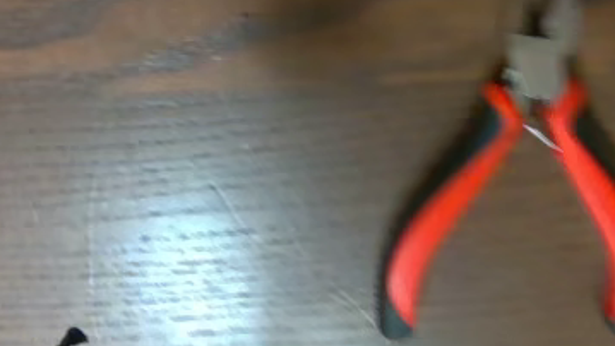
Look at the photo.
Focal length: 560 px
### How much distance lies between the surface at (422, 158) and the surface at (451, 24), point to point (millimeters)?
37 millimeters

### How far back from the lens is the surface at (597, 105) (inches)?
5.9 inches

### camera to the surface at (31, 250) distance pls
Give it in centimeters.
18.0 centimeters

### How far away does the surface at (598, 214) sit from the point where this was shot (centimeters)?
14.8 centimeters

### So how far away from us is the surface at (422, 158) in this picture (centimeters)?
15.9 centimeters

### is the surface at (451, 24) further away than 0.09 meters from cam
Yep

